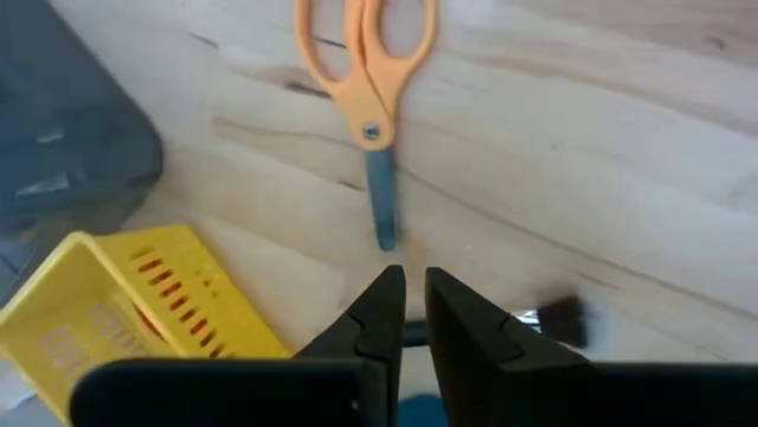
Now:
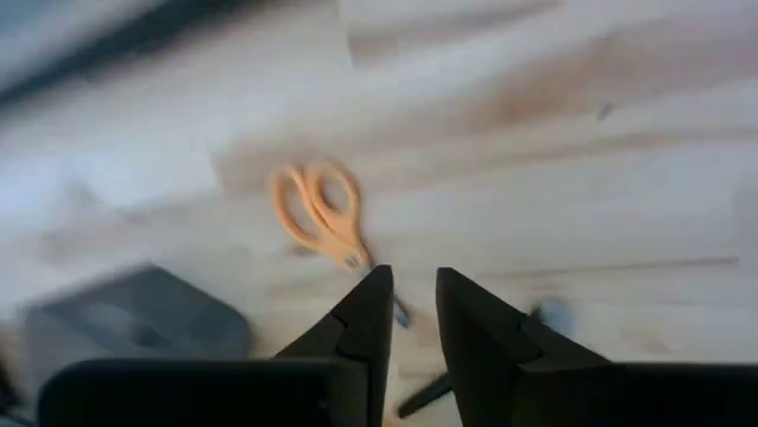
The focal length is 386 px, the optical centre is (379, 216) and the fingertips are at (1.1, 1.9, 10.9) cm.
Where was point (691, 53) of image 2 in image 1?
out of view
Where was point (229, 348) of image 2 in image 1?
[128, 180]
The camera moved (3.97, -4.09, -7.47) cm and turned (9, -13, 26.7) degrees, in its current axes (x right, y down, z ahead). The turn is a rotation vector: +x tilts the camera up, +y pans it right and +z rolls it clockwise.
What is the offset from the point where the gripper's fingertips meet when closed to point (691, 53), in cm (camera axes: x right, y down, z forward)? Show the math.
Match in image 1: out of view, so can't triangulate
Depth by eye ~ 15.6 cm
Right of the camera ~ 12.8 cm
Down from the camera ~ -6.6 cm
Offset = (right, down, depth) - fingertips = (12.8, -6.6, 15.6) - (1.1, 1.9, 10.9) = (11.7, -8.5, 4.7) cm
Is that point where the fingertips would close? no
